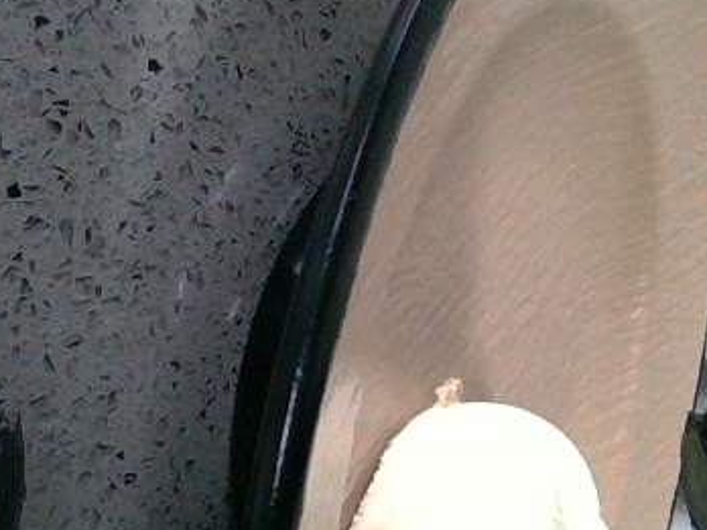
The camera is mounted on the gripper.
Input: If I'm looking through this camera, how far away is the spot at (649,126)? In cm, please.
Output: 20.2 centimetres
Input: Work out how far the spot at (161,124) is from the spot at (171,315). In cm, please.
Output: 2.9 centimetres
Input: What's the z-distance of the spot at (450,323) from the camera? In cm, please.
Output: 16.6 centimetres
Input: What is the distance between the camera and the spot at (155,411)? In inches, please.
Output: 4.8 inches
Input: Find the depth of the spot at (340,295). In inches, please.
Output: 2.8 inches
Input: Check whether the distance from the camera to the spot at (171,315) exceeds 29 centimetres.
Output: no
